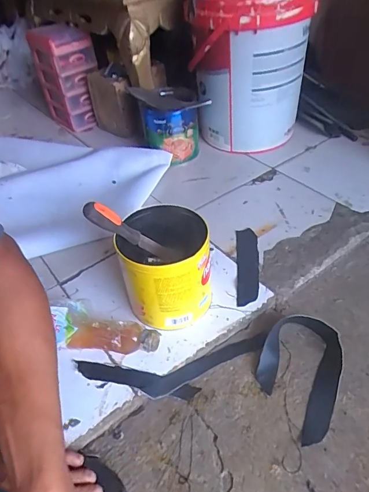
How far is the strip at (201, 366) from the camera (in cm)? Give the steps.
Opposite edges: (75, 361), (324, 437)
Actual size ≈ 42.1 cm
Size in the image = √((324 − 75)² + (437 − 361)²) = 260 px
Focal length ≈ 390 px
Depth = focal length × actual size / size in the image = 390 × 42.1 / 260 = 63.1 cm
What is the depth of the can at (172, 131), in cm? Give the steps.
Opposite edges: (171, 88), (172, 164)
Actual size ≈ 20.6 cm
Size in the image = √((172 − 171)² + (164 − 88)²) = 76 px
Depth = focal length × actual size / size in the image = 390 × 20.6 / 76 = 105.7 cm
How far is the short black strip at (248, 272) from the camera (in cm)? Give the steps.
Opposite edges: (246, 228), (247, 304)
Actual size ≈ 15.0 cm
Size in the image = √((247 − 246)² + (304 − 228)²) = 76 px
Depth = focal length × actual size / size in the image = 390 × 15.0 / 76 = 77.0 cm
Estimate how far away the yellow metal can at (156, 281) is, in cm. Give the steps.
Opposite edges: (163, 205), (164, 330)
Actual size ≈ 21.4 cm
Size in the image = √((164 − 163)² + (330 − 205)²) = 125 px
Depth = focal length × actual size / size in the image = 390 × 21.4 / 125 = 66.8 cm
